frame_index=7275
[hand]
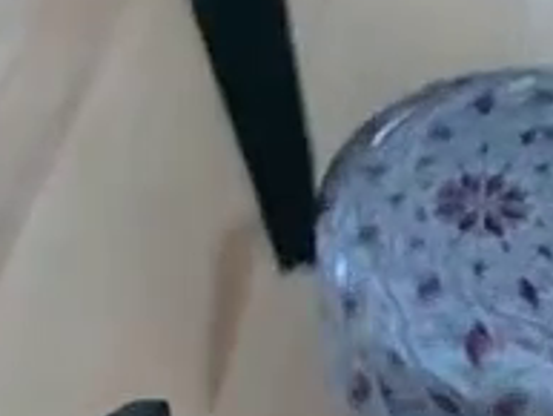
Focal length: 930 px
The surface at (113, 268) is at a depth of 6.4 inches.
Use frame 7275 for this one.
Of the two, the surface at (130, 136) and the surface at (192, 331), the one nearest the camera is the surface at (192, 331).
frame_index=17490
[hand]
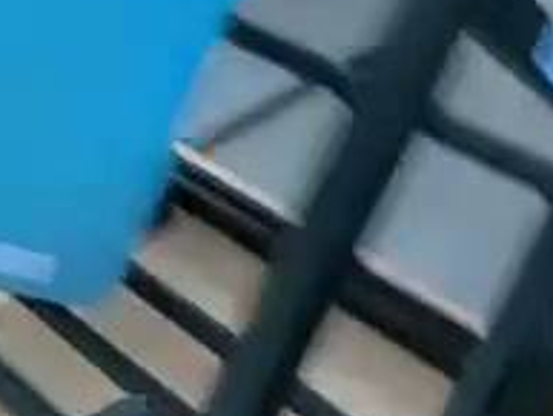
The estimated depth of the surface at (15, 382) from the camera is 13.4 inches.
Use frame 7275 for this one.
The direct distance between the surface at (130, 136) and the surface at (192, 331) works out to 2.0 inches.
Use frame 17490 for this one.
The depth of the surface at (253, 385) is 9.2 inches.
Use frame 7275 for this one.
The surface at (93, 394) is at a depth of 5.7 inches.
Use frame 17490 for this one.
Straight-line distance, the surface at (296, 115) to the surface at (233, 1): 69.6 inches.
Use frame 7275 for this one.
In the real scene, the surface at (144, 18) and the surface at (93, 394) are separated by 3.8 inches, point to point.
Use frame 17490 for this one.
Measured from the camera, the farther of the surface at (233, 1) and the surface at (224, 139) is the surface at (224, 139).
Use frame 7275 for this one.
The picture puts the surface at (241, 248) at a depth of 6.3 inches.
